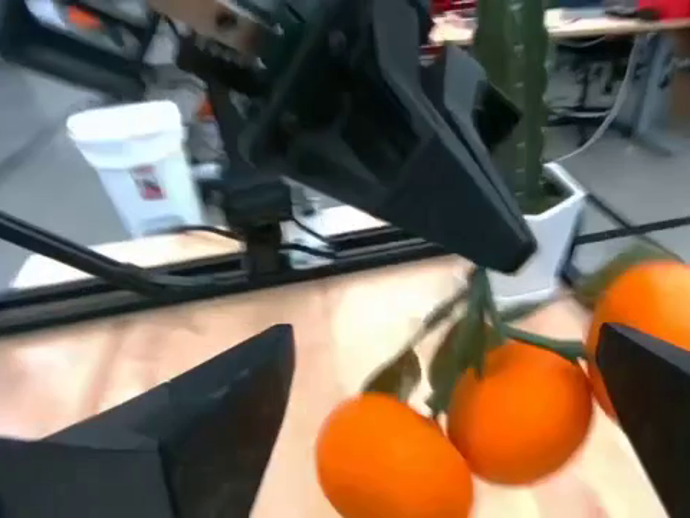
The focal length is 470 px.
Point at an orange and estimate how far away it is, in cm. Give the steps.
Location: (521, 410)
Endpoints: (487, 480), (550, 352)
Apparent size = √((550 − 487)² + (480 − 352)²) = 143 px
Actual size ≈ 3.7 cm
Distance from the camera = focal length × actual size / apparent size = 470 × 3.7 / 143 = 12.2 cm
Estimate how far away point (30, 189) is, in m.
2.764
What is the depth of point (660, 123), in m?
3.209
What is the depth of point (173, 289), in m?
0.580
